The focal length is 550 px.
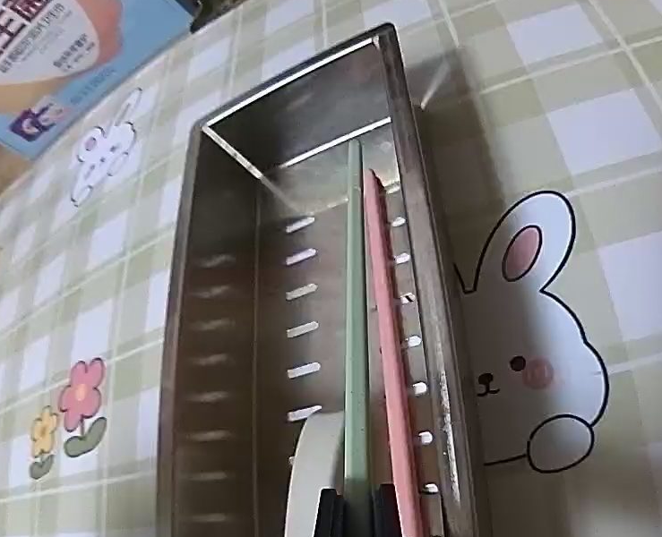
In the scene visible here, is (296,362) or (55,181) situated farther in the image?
(55,181)

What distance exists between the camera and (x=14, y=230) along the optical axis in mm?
428

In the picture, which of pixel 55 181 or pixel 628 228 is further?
pixel 55 181

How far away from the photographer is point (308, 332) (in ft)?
0.649

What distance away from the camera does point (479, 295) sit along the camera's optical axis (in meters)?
0.169

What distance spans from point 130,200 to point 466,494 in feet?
0.904

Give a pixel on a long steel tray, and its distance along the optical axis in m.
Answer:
[195,356], 0.179 m

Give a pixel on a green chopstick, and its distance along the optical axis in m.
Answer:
[356, 320], 0.164 m

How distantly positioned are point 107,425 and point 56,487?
0.051 metres

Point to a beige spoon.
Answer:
(307,490)

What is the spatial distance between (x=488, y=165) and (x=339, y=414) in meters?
0.102

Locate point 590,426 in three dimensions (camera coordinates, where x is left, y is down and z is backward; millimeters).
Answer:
(-70, 40, -133)

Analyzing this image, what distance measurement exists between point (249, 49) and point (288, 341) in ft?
0.695

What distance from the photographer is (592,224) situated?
0.525 feet

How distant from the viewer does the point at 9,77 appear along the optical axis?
0.475 meters

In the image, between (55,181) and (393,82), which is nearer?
(393,82)

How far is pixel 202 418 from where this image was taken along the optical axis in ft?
0.561

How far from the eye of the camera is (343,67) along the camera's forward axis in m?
0.207

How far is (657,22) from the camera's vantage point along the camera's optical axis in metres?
0.182

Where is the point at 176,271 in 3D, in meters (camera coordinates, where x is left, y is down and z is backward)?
(0.054, 0.000, -0.191)
